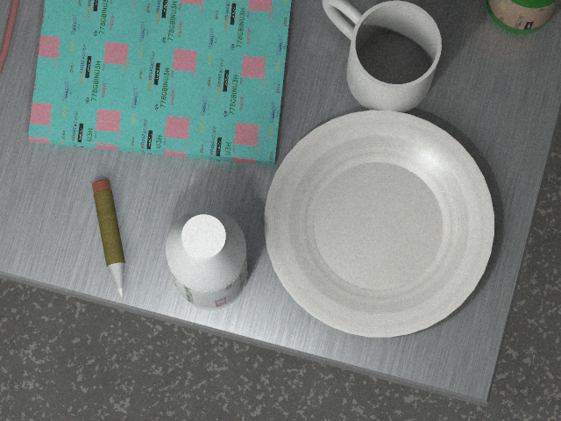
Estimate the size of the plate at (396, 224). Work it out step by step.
True size: about 17.2 cm
Edge pixels: (265, 224), (493, 224)
Size in the image = 493 - 265 = 228 px
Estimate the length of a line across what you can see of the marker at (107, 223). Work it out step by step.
True size: about 9.0 cm
Edge pixels: (100, 179), (121, 297)
Size in the image = sqrt((121 - 100)^2 + (297 - 179)^2) = 120 px
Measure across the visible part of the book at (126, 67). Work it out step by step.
True size: about 18.7 cm
Edge pixels: (37, 58), (282, 83)
Size in the image = sqrt((282 - 37)^2 + (83 - 58)^2) = 246 px
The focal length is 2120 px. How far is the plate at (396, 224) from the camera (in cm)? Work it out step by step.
Distance = focal length * true size / size in the image = 2120 * 17.2 / 228 = 159.9 cm
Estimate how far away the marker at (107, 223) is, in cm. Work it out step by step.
Distance = focal length * true size / size in the image = 2120 * 9.0 / 120 = 159.0 cm
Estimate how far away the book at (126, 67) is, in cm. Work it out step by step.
Distance = focal length * true size / size in the image = 2120 * 18.7 / 246 = 161.2 cm
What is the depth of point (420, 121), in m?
1.609
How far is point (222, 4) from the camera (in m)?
1.622
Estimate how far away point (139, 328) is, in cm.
233.8
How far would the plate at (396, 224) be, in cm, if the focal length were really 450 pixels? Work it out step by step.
Distance = focal length * true size / size in the image = 450 * 17.2 / 228 = 33.9 cm
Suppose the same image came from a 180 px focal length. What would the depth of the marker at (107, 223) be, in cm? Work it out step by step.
Distance = focal length * true size / size in the image = 180 * 9.0 / 120 = 13.5 cm
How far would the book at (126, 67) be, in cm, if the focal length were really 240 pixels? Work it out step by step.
Distance = focal length * true size / size in the image = 240 * 18.7 / 246 = 18.2 cm
